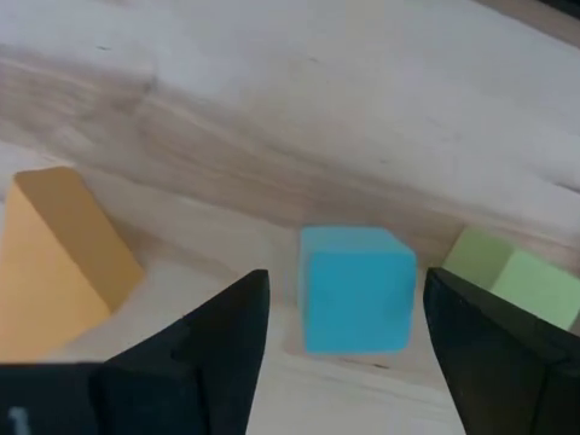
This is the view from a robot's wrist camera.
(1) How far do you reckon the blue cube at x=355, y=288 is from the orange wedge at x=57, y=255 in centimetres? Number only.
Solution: 7.5
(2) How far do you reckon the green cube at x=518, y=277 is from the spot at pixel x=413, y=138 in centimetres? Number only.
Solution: 5.3
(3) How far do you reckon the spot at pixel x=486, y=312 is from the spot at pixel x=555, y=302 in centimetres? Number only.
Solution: 5.1
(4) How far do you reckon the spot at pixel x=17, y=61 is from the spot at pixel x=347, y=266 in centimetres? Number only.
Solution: 11.1
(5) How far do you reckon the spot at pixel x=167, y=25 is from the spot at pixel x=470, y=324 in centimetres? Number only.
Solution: 11.3
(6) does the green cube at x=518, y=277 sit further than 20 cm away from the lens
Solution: No
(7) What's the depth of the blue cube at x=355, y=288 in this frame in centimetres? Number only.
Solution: 9.8
